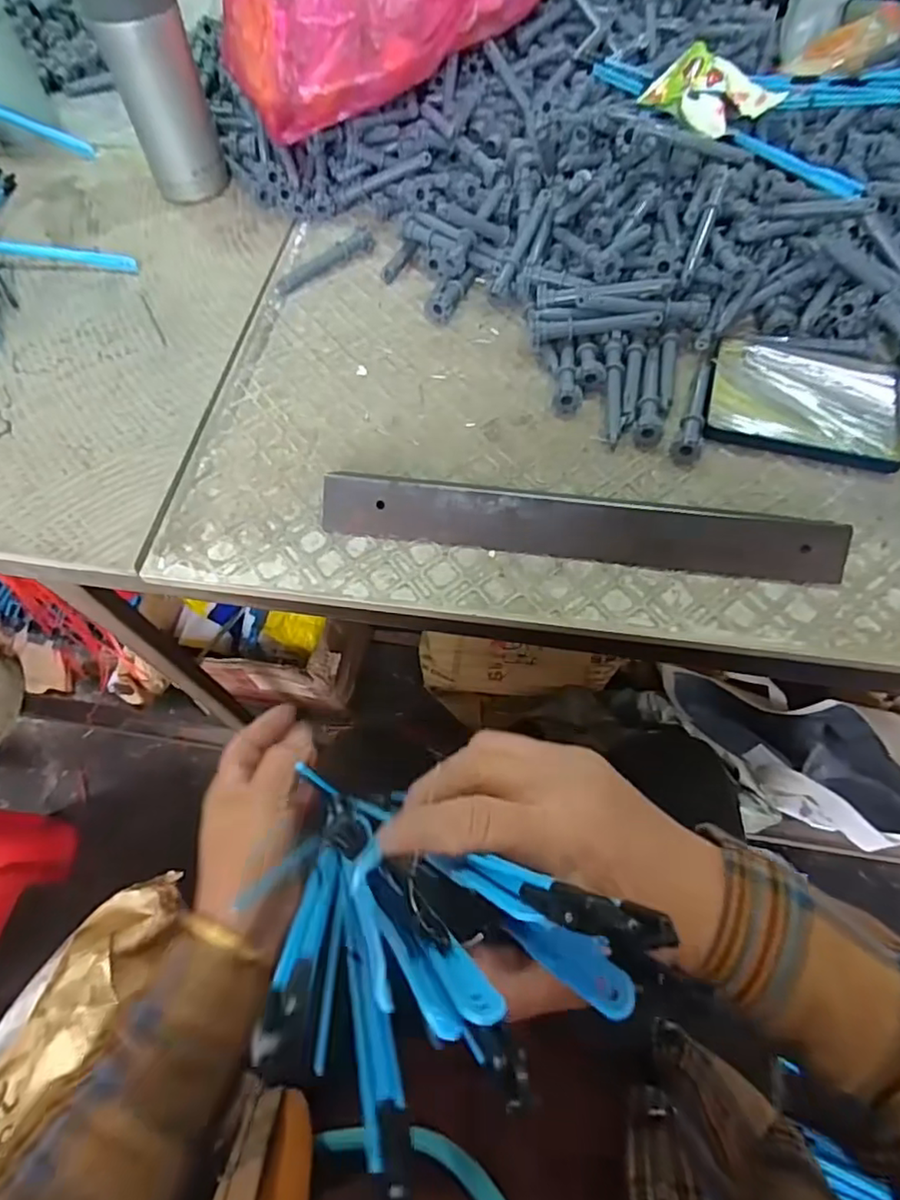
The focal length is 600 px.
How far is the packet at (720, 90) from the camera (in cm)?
48.2
